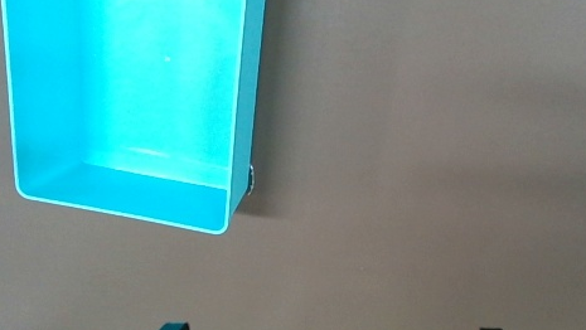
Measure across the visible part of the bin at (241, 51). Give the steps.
True size ≈ 25.6 cm
Edge pixels: (5, 43), (259, 67)
Size in the image = sqrt((259 - 5)^2 + (67 - 43)^2) = 255 px
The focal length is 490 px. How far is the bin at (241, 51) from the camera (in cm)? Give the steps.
Distance = focal length * true size / size in the image = 490 * 25.6 / 255 = 49.2 cm
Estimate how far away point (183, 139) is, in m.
0.61
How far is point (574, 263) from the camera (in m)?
0.62
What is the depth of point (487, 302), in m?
0.65
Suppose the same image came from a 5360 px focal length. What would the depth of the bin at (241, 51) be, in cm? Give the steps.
Distance = focal length * true size / size in the image = 5360 * 25.6 / 255 = 538.1 cm
